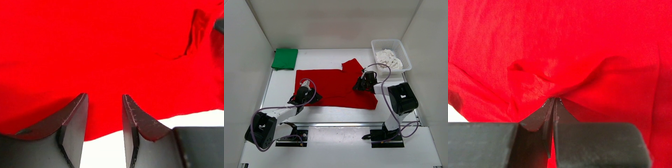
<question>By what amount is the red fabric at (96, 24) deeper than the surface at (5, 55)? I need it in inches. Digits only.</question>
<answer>1.7</answer>
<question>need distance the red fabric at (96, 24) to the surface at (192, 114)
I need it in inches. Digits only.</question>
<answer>9.6</answer>
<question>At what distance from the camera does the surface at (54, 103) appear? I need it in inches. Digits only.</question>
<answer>6.3</answer>
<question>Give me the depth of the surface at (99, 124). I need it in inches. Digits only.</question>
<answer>7.7</answer>
